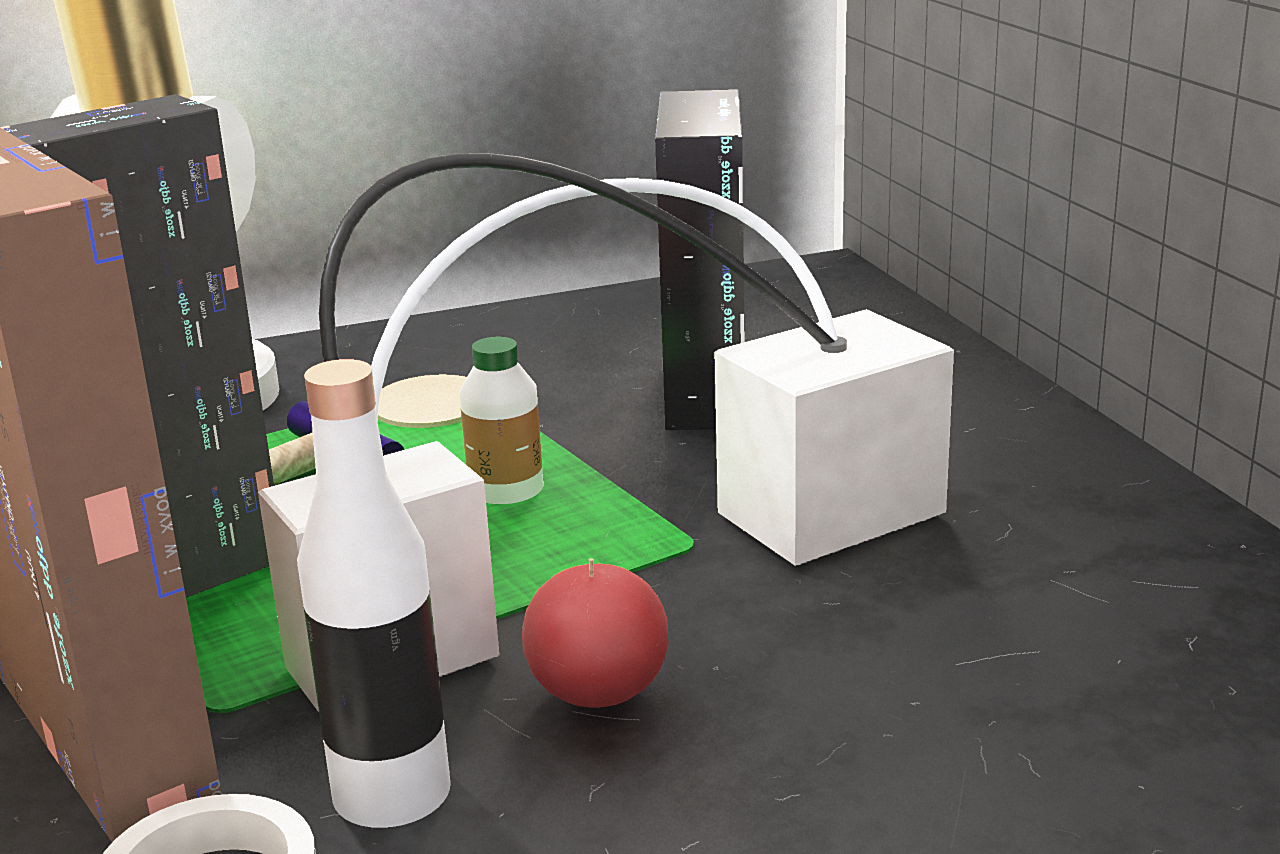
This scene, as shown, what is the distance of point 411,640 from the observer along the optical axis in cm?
75.1

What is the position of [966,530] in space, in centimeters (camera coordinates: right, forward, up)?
(21.2, 103.5, -6.7)

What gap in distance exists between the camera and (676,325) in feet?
3.796

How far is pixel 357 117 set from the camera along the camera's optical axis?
4.679 feet

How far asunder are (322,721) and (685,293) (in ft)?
1.572

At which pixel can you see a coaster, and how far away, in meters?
[422,401], 1.243 meters

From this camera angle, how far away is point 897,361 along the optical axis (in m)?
0.983

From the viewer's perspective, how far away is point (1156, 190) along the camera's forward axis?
1082 millimetres

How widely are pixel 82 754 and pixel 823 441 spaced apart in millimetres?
455

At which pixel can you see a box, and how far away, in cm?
(686, 270), 113.9 cm

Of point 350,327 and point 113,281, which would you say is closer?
point 113,281

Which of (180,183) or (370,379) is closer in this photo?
(370,379)

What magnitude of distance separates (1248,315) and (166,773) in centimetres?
70.5

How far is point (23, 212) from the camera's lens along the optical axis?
2.143 ft

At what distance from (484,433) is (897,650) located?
32.1cm

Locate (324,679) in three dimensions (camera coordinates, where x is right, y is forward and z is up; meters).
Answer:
(-0.150, 0.757, -0.120)

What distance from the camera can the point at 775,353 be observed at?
1002 millimetres

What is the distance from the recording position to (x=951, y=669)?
0.891m

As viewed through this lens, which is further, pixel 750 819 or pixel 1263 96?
pixel 1263 96
